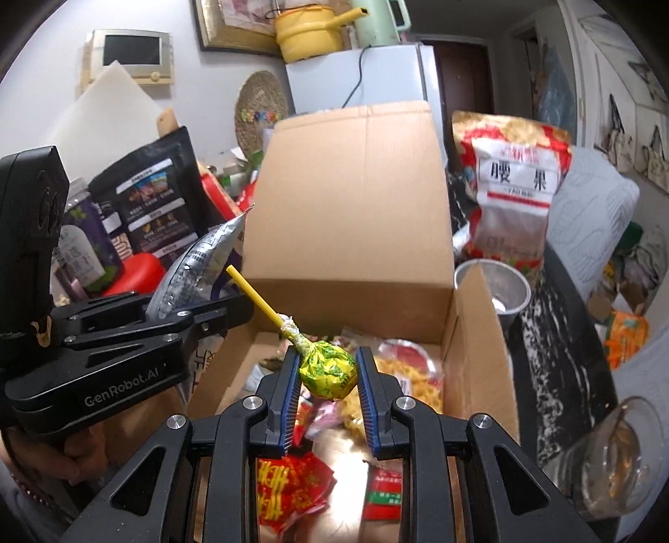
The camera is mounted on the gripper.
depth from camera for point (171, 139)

233 millimetres

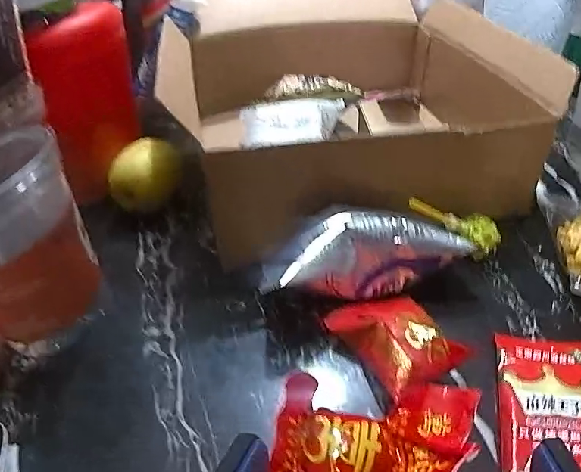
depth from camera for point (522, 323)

249 millimetres

